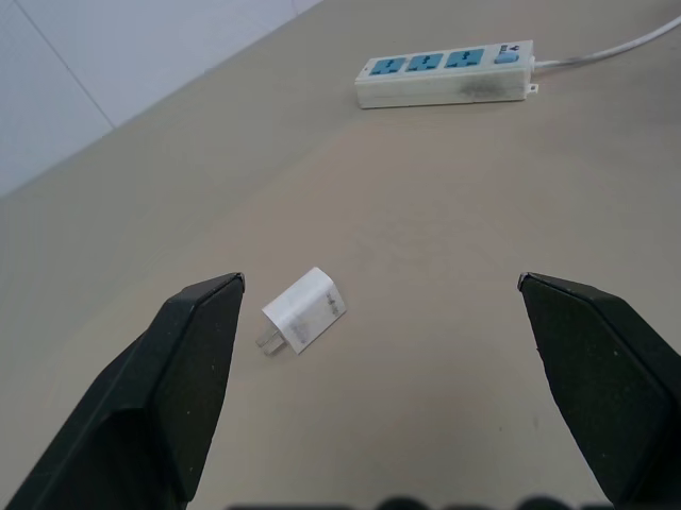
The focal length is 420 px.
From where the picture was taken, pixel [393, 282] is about 283 millimeters away.
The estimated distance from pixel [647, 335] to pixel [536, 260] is 204 millimeters.
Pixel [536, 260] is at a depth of 259 millimeters.
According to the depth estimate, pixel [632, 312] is 73 millimeters from the camera.
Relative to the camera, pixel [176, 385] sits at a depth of 64 millimeters.
